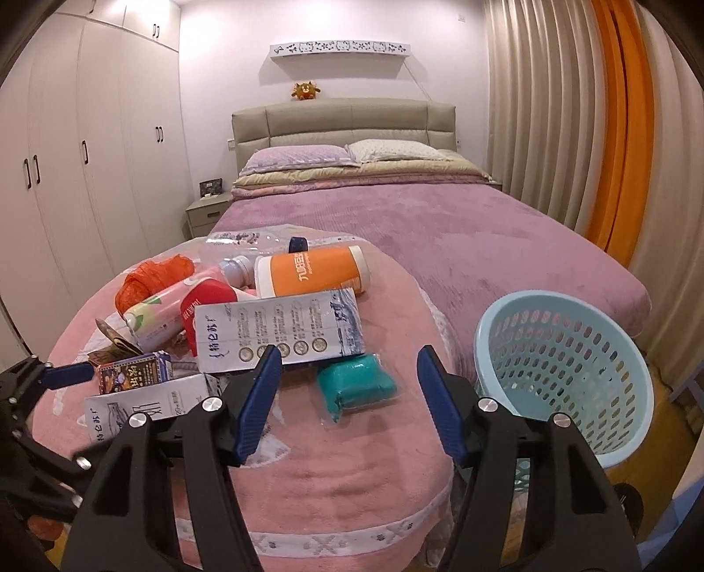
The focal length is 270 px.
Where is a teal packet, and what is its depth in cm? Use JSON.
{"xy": [355, 386], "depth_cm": 18.7}
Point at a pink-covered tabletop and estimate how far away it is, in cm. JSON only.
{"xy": [334, 479], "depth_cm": 14.7}
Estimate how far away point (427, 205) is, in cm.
118.6
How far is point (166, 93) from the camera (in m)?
1.32
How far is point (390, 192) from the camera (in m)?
1.40
